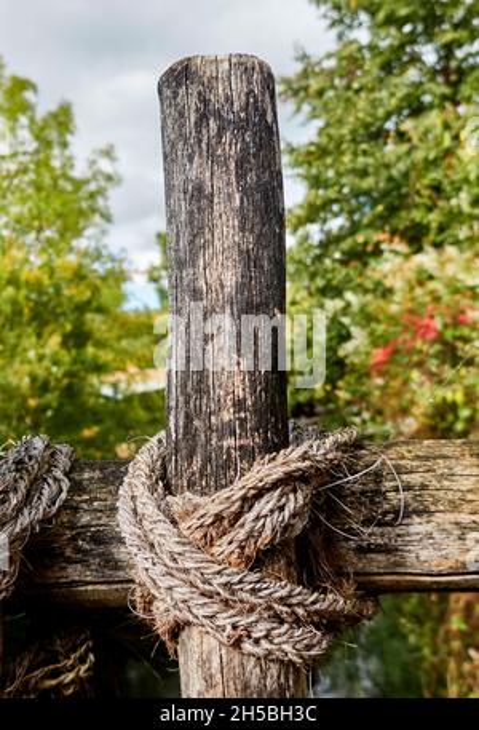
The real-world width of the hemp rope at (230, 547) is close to 230 millimeters.
